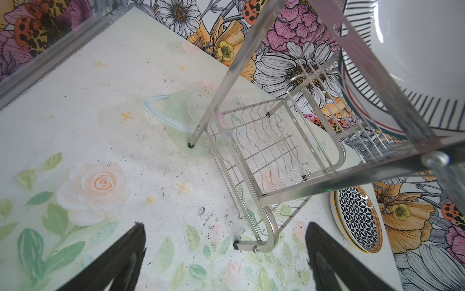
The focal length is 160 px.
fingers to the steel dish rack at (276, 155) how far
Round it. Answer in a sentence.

The steel dish rack at (276, 155) lies roughly 45cm from the fingertips.

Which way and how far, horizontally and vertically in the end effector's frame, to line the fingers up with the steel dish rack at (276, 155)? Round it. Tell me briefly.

Shift 16cm to the right and 18cm down.

